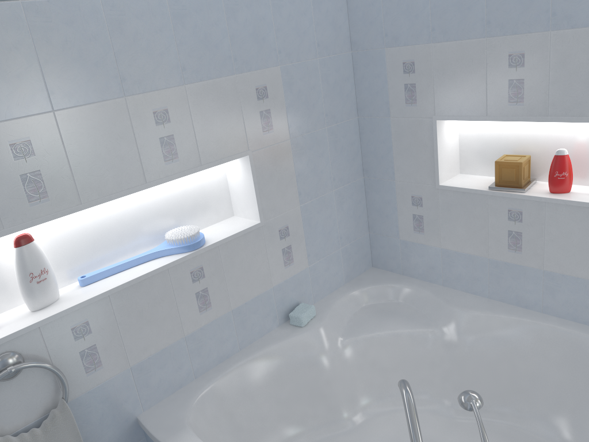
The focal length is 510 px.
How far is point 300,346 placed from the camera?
2.43 meters

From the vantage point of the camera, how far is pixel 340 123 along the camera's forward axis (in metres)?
2.63

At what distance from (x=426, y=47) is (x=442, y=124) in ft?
1.18

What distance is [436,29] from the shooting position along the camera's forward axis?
223 cm

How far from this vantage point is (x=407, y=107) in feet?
8.12

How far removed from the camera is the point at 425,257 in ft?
8.87

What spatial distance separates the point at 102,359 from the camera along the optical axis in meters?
1.91

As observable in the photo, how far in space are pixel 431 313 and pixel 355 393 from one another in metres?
0.55

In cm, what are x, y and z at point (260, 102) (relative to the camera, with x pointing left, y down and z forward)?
(15, -52, 224)

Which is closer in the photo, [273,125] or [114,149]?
[114,149]

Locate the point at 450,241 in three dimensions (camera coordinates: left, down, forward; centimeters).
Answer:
(-78, 10, 256)

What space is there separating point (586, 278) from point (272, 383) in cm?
143

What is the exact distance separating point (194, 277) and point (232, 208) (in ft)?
1.50

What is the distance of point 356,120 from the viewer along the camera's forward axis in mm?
2708

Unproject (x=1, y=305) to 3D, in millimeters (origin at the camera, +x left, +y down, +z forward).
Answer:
(1044, 302, 1817)

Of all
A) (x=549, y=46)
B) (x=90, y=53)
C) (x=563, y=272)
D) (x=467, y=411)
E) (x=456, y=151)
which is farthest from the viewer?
(x=456, y=151)

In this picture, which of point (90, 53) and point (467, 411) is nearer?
point (90, 53)

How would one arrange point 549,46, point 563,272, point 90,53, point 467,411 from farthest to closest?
point 467,411 → point 563,272 → point 549,46 → point 90,53

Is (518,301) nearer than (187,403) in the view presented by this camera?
No

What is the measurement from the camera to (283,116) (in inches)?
92.4

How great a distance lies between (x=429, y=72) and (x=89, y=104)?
1469 mm

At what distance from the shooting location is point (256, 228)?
2341mm

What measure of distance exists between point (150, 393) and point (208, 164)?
966 mm
